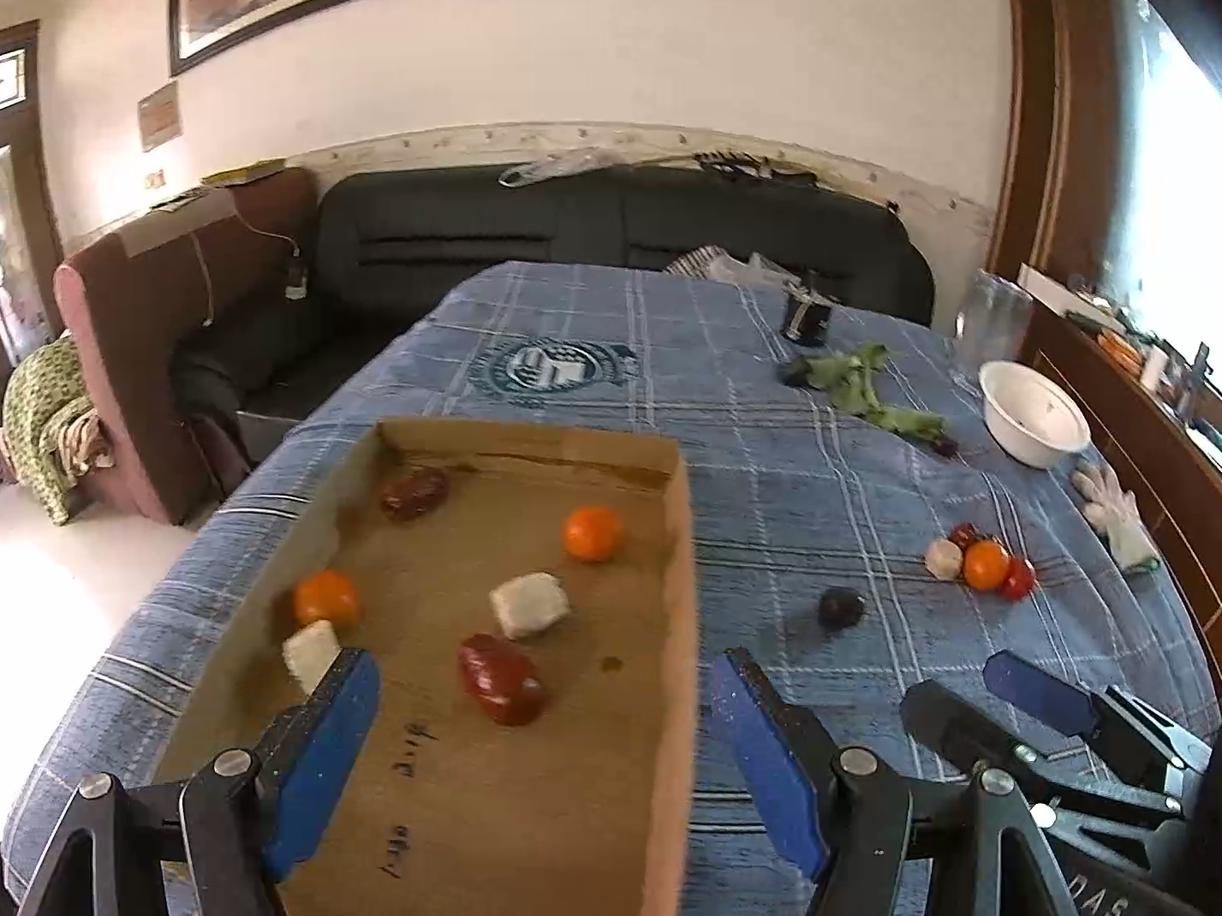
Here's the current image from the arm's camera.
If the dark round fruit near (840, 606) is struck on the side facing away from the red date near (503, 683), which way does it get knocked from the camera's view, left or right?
left
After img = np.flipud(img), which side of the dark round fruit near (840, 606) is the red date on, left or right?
left
